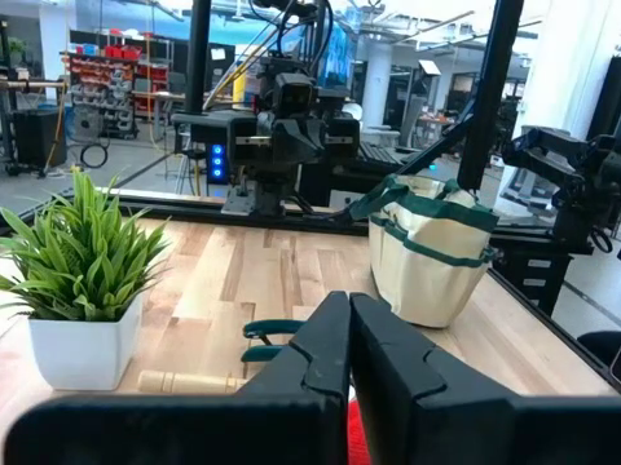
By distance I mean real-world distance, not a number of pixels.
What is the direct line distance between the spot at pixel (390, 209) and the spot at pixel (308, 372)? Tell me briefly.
18 inches or so.

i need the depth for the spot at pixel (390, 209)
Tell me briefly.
Looks like 20 inches.

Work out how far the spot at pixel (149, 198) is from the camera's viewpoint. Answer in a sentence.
It's roughly 28 inches from the lens.

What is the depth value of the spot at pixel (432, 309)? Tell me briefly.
About 18 inches from the camera.

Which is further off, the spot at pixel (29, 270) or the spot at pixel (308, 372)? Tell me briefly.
Probably the spot at pixel (29, 270).

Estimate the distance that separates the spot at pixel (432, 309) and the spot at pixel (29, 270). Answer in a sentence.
It comes to 15 inches.

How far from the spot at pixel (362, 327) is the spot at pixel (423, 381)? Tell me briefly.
Somewhere around 1 inch.

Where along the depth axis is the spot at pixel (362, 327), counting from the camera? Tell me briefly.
3 inches, roughly.

